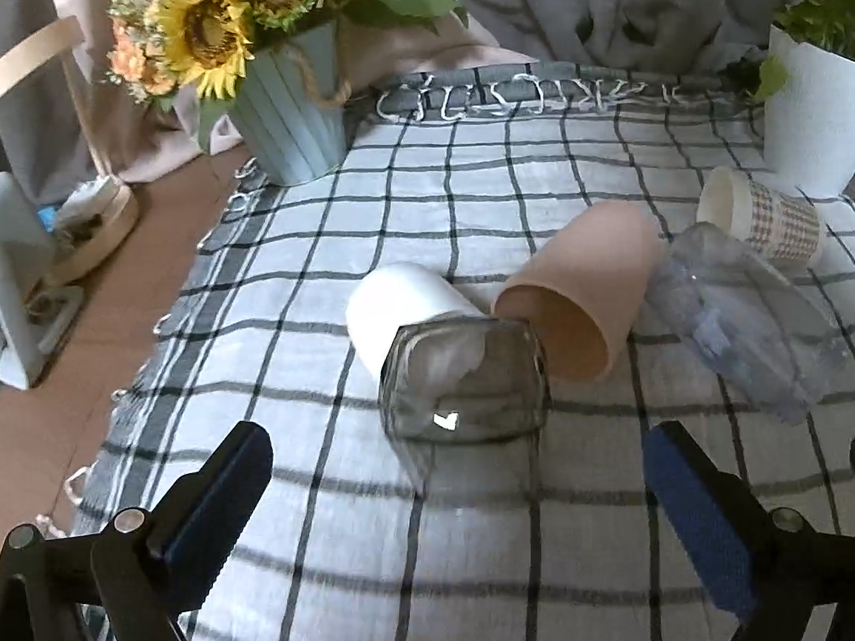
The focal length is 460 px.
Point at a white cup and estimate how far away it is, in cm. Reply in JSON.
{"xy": [395, 296], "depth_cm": 23.2}
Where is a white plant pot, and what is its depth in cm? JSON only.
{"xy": [822, 119], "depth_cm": 29.1}
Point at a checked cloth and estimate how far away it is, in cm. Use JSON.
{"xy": [366, 616], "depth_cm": 17.5}
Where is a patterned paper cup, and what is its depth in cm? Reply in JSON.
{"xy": [785, 229], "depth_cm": 25.4}
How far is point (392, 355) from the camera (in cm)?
17.4
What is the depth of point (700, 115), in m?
0.457
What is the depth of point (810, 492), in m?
0.176
